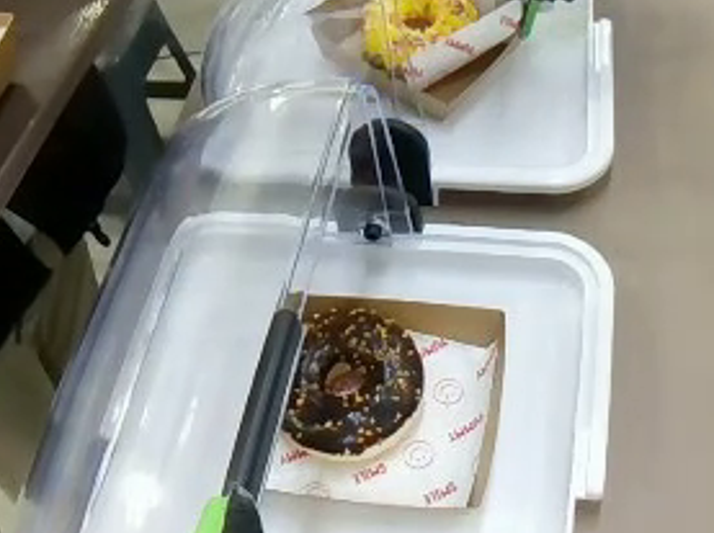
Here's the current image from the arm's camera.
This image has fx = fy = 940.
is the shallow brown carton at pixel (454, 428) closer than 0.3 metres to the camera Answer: No.
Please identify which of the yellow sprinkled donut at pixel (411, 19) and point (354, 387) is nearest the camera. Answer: Point (354, 387).
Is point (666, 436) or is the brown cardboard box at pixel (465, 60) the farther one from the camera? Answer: The brown cardboard box at pixel (465, 60).
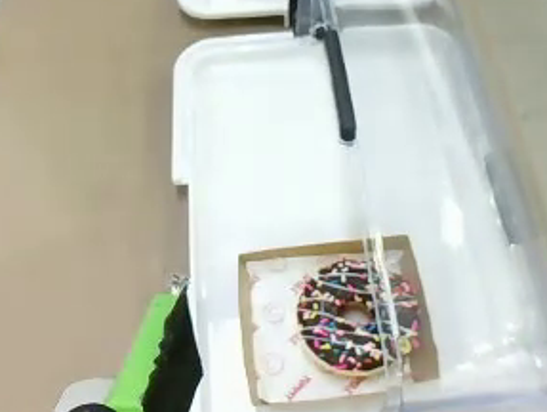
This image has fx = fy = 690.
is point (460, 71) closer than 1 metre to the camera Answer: Yes.
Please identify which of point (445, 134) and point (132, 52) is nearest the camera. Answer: Point (445, 134).
